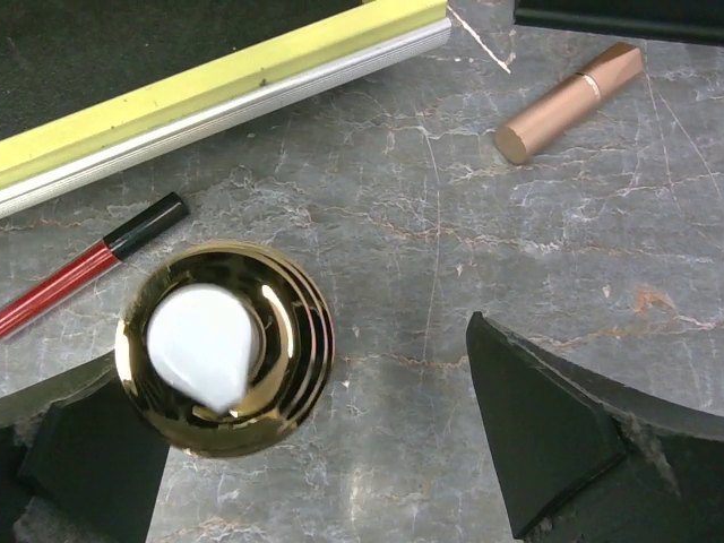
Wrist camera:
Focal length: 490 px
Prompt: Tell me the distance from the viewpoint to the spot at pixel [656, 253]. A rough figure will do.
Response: 25 cm or so.

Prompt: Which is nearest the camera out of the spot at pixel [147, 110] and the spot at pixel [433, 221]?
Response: The spot at pixel [147, 110].

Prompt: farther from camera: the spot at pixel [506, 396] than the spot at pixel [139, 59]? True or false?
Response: false

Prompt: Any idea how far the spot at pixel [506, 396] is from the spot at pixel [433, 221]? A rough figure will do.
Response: I'd say 13 cm.

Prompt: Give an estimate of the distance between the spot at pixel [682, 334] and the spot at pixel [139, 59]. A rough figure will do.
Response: About 29 cm, straight-line.

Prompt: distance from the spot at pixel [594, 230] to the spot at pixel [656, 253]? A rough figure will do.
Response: I get 3 cm.

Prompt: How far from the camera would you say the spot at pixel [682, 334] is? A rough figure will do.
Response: Roughly 24 cm from the viewpoint.

